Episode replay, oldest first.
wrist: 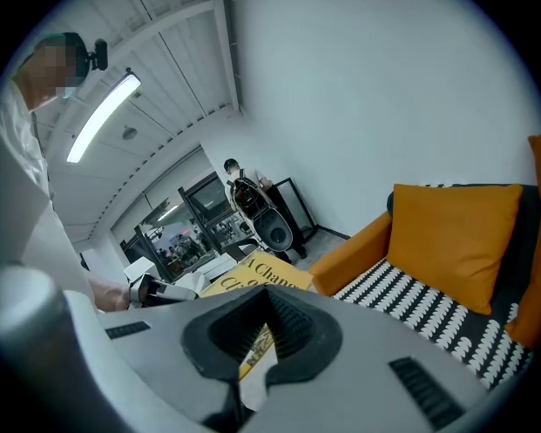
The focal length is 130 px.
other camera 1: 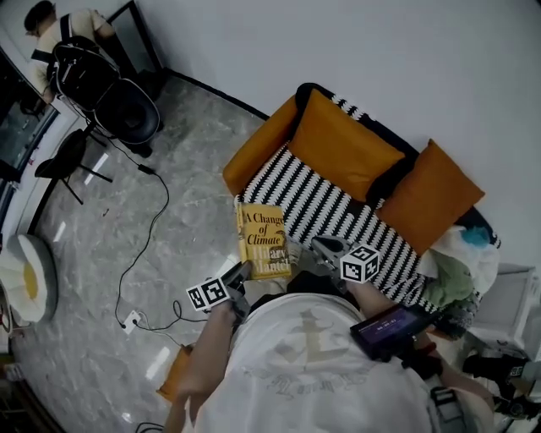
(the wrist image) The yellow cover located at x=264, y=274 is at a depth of 0.28 m.
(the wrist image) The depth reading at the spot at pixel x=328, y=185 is 1.21 m.
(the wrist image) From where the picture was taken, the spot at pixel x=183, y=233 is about 2.43 m away.
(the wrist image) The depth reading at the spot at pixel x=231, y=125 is 2.15 m.
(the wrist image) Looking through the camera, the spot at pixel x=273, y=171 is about 2.22 m away.
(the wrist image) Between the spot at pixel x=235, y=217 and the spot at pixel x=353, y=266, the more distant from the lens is the spot at pixel x=235, y=217.
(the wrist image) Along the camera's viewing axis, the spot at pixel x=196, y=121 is 2.04 m out.
